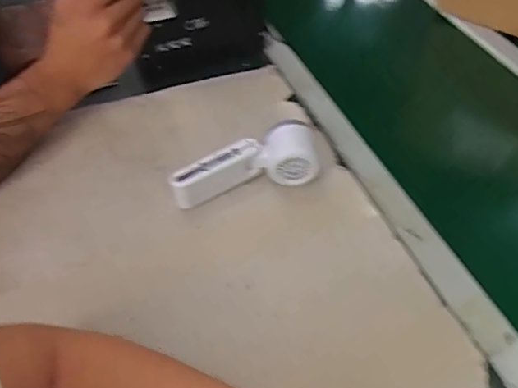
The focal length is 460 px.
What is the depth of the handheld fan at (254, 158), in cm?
50.1
